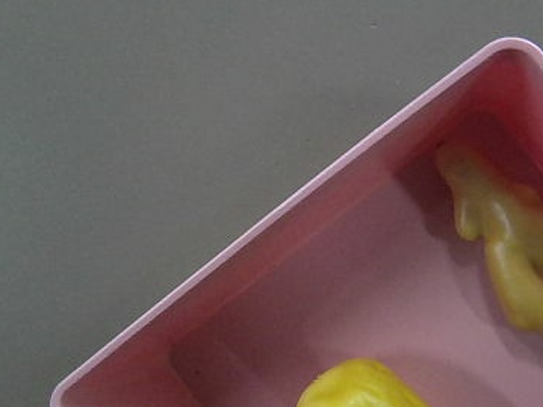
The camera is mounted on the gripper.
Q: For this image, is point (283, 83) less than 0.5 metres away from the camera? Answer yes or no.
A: Yes.
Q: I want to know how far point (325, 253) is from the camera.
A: 0.370 metres.
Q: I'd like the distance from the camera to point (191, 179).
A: 0.388 metres.
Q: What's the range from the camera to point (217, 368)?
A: 0.383 metres.
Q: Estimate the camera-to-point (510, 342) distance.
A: 0.350 metres.
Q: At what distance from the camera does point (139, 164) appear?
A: 0.394 metres.
